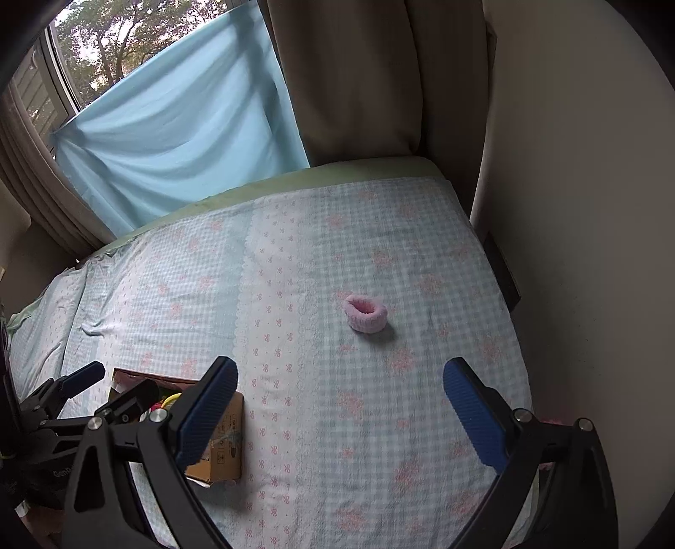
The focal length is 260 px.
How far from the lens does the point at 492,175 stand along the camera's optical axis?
0.62 metres

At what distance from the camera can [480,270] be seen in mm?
459

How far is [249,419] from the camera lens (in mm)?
410

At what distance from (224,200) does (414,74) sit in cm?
69.9

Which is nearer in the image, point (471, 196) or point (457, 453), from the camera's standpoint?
point (457, 453)

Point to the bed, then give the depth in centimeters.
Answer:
(294, 486), 33.2 centimeters

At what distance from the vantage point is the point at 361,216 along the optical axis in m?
0.59

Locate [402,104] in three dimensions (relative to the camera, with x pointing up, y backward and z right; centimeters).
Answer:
(49.8, -55.5, 17.4)

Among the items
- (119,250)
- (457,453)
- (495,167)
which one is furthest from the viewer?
(119,250)

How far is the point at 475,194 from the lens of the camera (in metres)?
0.77

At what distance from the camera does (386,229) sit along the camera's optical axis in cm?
55.9

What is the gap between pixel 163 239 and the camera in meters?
0.74

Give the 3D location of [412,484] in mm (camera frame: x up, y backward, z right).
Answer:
(-298, -299, 113)

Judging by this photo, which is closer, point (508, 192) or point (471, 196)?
point (508, 192)

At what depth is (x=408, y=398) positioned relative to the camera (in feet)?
1.24

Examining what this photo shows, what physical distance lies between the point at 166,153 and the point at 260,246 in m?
0.74

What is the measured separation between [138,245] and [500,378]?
1.16 meters

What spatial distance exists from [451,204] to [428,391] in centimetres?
43.3
